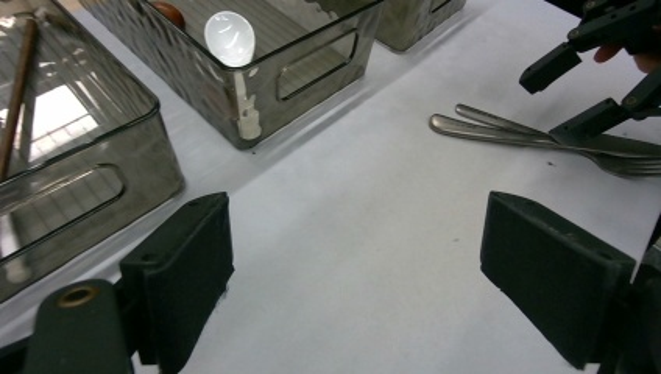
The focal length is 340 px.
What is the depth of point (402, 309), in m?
0.210
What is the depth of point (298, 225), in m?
0.231
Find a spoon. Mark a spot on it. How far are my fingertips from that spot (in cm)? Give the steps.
Where the fingertips would meet: at (359, 209), depth ~ 11.4 cm
Spoon: at (228, 28), depth ~ 29.9 cm
Forward = object depth - fingertip depth = 29.9 - 11.4 = 18.5 cm
Right of the fingertips ~ -10.0 cm
Down from the fingertips ~ -14.9 cm
Distance = sqrt(forward**2 + right**2 + down**2) = sqrt(18.5**2 + (-10.0)**2 + (-14.9)**2) = 25.8 cm
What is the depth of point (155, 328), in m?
0.065
